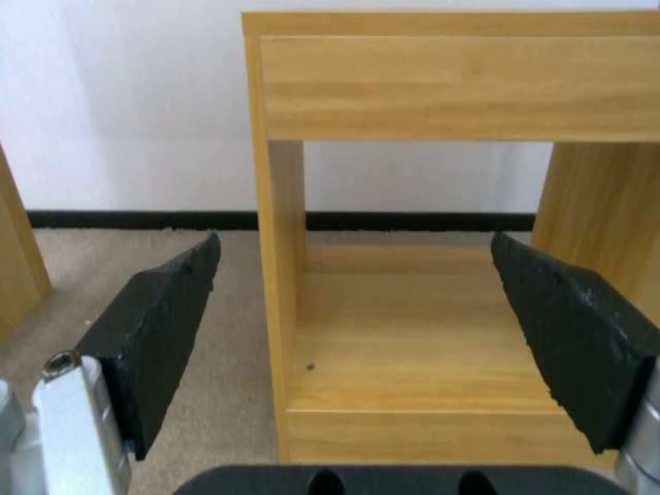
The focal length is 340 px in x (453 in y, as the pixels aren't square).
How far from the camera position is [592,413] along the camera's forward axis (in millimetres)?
82

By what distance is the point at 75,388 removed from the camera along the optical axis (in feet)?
0.20

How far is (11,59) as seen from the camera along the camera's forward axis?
90.8 cm

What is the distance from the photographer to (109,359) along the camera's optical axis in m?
0.07

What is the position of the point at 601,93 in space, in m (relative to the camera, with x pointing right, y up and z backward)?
(0.267, 0.113, -0.326)

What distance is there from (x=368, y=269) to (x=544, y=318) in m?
0.65

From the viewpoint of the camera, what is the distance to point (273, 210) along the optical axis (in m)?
0.39

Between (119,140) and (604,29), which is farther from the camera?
(119,140)

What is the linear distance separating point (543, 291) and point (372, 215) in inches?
38.18

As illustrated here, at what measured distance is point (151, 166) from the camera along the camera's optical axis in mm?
1014

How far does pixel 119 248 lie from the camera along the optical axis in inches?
39.35

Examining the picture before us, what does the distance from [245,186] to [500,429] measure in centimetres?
82.5

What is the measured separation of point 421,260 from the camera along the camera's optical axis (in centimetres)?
77.8

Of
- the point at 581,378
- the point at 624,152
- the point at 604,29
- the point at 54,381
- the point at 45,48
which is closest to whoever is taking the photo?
the point at 54,381

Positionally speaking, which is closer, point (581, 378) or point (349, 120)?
point (581, 378)

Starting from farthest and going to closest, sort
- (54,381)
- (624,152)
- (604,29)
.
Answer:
(624,152)
(604,29)
(54,381)

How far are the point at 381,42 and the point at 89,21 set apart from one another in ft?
3.09

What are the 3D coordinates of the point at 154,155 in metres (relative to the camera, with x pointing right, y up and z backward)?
(-0.538, 0.206, -1.002)

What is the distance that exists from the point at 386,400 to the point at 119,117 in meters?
0.96

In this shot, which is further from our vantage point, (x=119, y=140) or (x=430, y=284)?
(x=119, y=140)

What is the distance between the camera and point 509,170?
1.00m

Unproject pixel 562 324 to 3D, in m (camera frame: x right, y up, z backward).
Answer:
(0.063, -0.016, -0.090)

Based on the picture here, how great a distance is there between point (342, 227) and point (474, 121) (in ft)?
2.46
